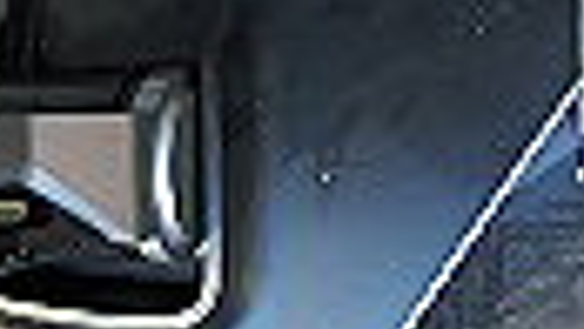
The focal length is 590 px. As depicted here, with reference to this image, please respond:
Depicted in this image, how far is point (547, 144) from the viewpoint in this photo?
0.373 meters

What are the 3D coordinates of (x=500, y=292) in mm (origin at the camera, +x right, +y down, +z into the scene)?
(227, 140, 676)

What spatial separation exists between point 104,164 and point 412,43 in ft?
0.694

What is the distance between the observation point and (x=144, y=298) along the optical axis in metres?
0.420

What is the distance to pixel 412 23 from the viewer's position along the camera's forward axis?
387 millimetres

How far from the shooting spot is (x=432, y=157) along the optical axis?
1.250 feet

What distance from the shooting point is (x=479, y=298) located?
2.236 ft

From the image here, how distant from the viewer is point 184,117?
358mm

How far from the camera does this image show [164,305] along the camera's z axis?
407 millimetres

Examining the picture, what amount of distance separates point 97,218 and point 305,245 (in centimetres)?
14.9

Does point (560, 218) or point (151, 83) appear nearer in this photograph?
point (151, 83)

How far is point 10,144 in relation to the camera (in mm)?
245

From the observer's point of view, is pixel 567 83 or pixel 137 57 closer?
pixel 567 83

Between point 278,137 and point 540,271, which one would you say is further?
point 540,271

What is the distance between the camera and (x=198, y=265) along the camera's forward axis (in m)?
0.433

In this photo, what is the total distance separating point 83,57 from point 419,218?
0.292m

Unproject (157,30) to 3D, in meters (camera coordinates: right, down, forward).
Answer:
(-0.107, -0.107, 0.454)

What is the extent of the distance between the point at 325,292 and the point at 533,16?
216 mm

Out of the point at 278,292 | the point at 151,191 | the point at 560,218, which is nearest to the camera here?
the point at 151,191

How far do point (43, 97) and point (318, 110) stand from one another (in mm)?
180

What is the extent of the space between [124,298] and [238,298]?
0.089 metres

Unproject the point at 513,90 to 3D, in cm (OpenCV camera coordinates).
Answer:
(13.5, -4.6, 37.3)

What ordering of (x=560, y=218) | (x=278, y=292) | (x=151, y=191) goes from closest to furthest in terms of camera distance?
(x=151, y=191) → (x=278, y=292) → (x=560, y=218)
